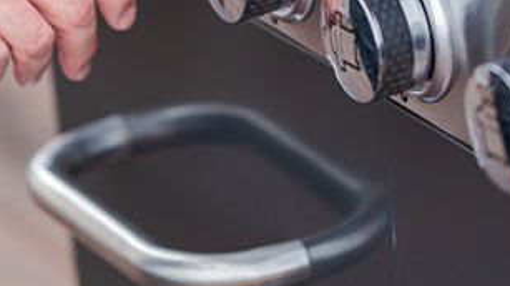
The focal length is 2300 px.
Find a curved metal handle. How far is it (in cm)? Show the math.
Position in the image: (188, 263)
Opposite edges: (29, 173), (384, 230)
Size in pixels = sqrt((384 - 29)**2 + (230 - 173)**2) = 360 px
Physical size ~ 15.0 cm
Depth = focal length * physical size / size in pixels = 2300 * 15.0 / 360 = 95.8 cm
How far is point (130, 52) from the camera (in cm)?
104.8
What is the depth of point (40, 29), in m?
0.95
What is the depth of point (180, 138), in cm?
100.3
